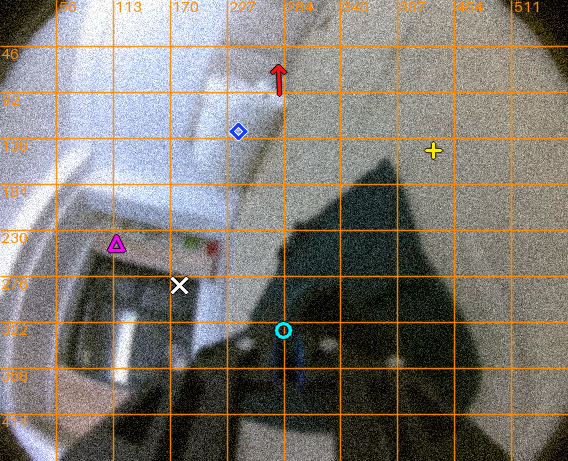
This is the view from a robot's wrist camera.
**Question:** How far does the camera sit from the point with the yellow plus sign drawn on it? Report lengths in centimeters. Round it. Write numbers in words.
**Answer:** sixteen centimetres

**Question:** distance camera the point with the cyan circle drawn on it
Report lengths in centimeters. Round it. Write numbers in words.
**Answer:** ten centimetres

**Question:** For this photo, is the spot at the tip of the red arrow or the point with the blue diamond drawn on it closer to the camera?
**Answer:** the point with the blue diamond drawn on it

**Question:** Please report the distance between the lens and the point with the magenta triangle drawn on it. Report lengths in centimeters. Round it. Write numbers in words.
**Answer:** one hundred ninety-nine centimetres

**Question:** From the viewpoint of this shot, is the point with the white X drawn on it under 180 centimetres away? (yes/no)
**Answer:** no

